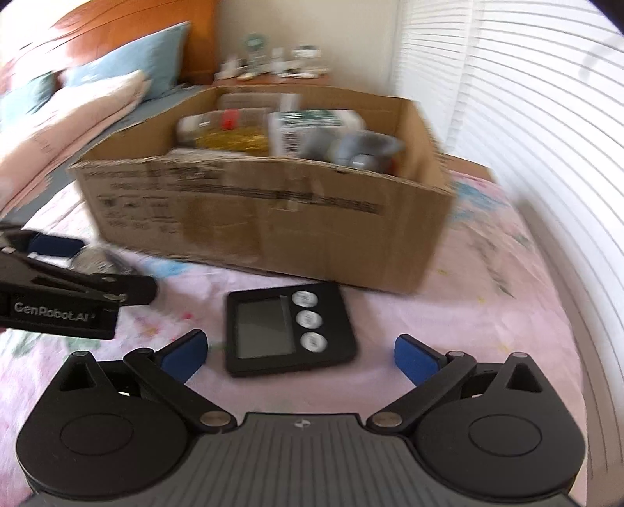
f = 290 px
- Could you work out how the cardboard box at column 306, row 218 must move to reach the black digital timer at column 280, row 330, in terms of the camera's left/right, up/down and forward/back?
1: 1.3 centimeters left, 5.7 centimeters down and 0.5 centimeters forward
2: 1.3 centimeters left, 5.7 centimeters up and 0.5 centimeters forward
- 1
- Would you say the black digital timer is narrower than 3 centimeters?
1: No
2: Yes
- 1
